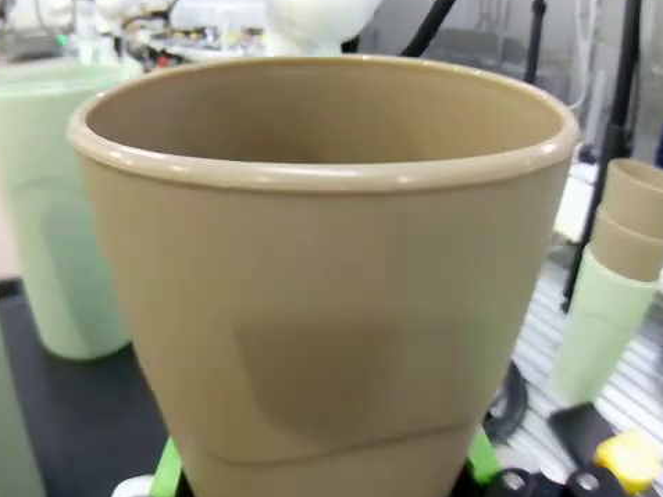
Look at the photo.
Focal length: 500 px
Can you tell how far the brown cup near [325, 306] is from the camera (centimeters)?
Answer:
5.5 centimeters
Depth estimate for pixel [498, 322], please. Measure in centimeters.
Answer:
6.7 centimeters
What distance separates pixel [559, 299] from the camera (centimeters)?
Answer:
67.9 centimeters
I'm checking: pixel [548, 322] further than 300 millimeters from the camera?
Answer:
yes
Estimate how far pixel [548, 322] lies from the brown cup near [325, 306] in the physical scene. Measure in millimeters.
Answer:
643 millimeters
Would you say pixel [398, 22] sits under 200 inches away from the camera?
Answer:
yes
